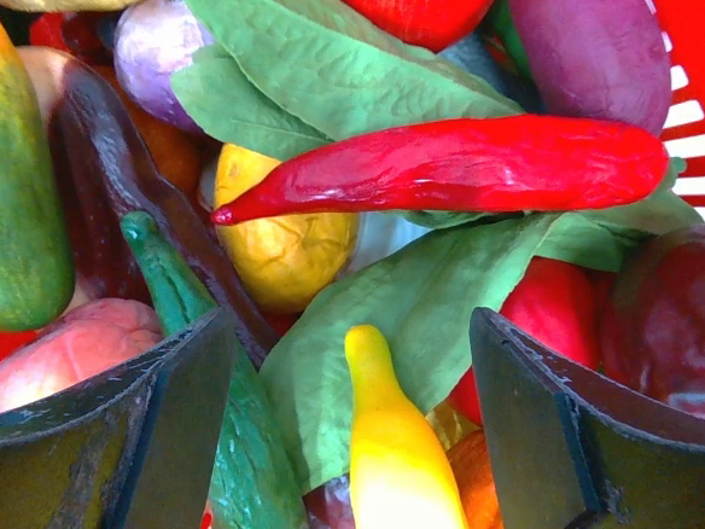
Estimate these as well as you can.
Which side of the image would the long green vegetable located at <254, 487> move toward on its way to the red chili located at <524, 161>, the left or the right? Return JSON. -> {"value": "right"}
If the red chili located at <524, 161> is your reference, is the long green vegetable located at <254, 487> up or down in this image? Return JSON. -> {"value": "down"}
